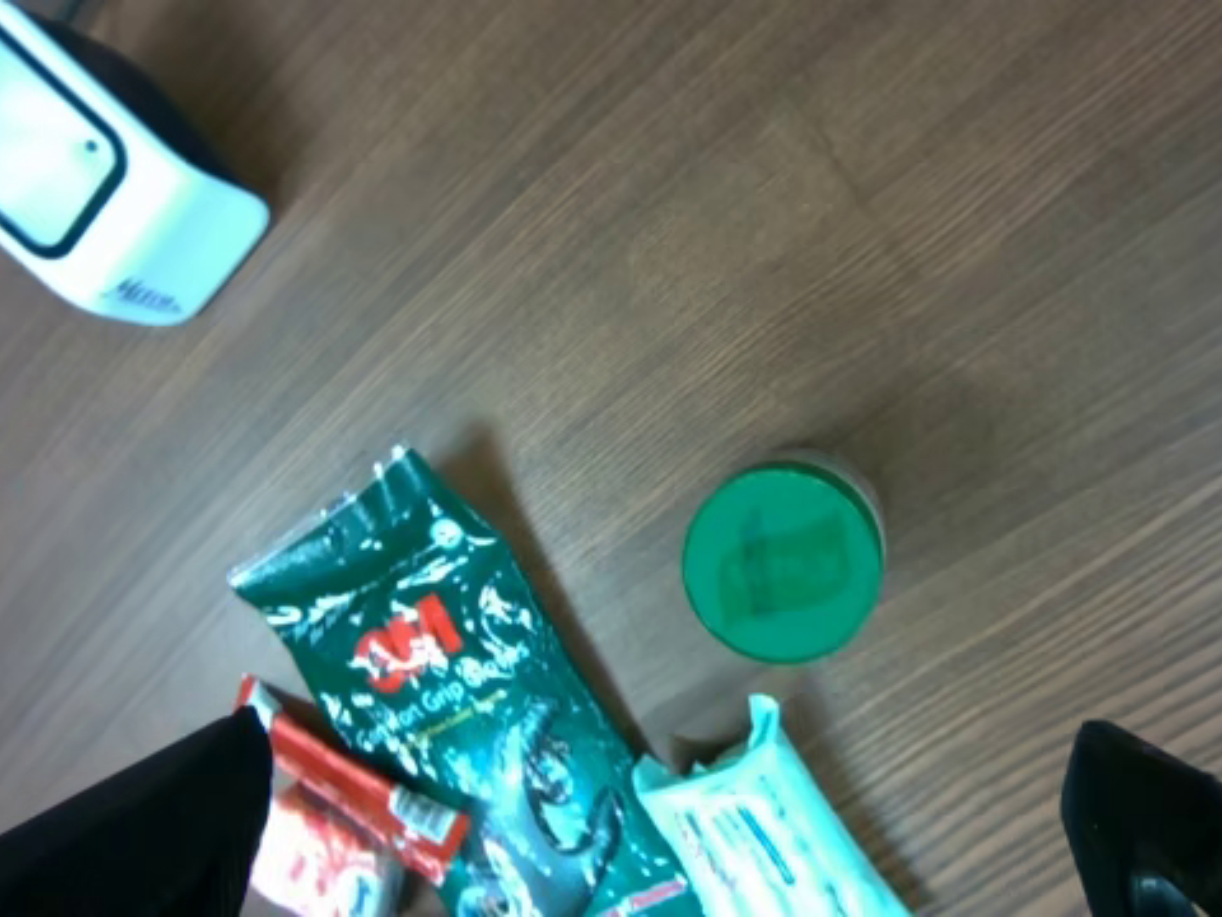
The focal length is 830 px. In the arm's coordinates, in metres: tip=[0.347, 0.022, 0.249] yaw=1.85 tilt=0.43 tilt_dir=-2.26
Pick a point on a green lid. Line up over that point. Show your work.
Green lid: pixel (785, 538)
Where the gripper would land: (808, 523)
Error right in the image: about -0.007 m
Error up in the image: about -0.005 m
Image right, in the arm's axes = (cos(yaw), sin(yaw)) = (cos(1.85), sin(1.85)) = (-0.276, 0.961)
Image up, in the arm's axes = (-sin(yaw), cos(yaw)) = (-0.961, -0.276)
Move = error right * image right + error up * image up = -0.007 * (-0.276, 0.961) + (-0.005) * (-0.961, -0.276) = (0.007, -0.005) m
Target = tip + move = (0.347, 0.022) + (0.007, -0.005) = (0.354, 0.017) m
Length of the move = sqrt(0.007^2 + (-0.005)^2) = 0.009 m
Lined up already (within 0.02 m)? 0.009 < 0.02, so yes
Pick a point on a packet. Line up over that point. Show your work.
Packet: pixel (752, 826)
Where the gripper would land: (808, 523)
Error right in the image: about -0.023 m
Error up in the image: about -0.133 m
Image right, in the arm's axes = (cos(yaw), sin(yaw)) = (cos(1.85), sin(1.85)) = (-0.276, 0.961)
Image up, in the arm's axes = (-sin(yaw), cos(yaw)) = (-0.961, -0.276)
Move = error right * image right + error up * image up = -0.023 * (-0.276, 0.961) + (-0.133) * (-0.961, -0.276) = (0.134, 0.015) m
Target = tip + move = (0.347, 0.022) + (0.134, 0.015) = (0.481, 0.037) m
Length of the move = sqrt(0.134^2 + 0.015^2) = 0.135 m
Lined up already (within 0.02 m)? 0.135 >= 0.02, so no
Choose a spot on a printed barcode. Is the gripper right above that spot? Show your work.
Printed barcode: pixel (423, 813)
Where the gripper would land: (808, 523)
Error right in the image: about -0.180 m
Error up in the image: about -0.155 m
Image right, in the arm's axes = (cos(yaw), sin(yaw)) = (cos(1.85), sin(1.85)) = (-0.276, 0.961)
Image up, in the arm's axes = (-sin(yaw), cos(yaw)) = (-0.961, -0.276)
Move = error right * image right + error up * image up = -0.180 * (-0.276, 0.961) + (-0.155) * (-0.961, -0.276) = (0.199, -0.130) m
Target = tip + move = (0.347, 0.022) + (0.199, -0.130) = (0.546, -0.108) m
Length of the move = sqrt(0.199^2 + (-0.130)^2) = 0.238 m
Lined up (within 0.02 m)? 0.238 >= 0.02, so no
